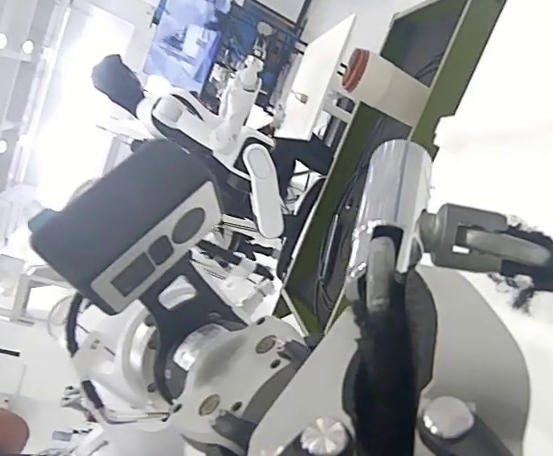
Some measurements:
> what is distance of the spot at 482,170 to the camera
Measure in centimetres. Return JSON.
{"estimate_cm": 50.0}
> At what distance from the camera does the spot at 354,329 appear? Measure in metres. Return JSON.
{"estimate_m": 0.109}
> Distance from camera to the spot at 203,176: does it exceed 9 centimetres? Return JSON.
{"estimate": true}
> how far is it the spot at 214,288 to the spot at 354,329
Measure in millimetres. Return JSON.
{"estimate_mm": 179}
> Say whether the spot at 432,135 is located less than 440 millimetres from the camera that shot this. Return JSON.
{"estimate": false}
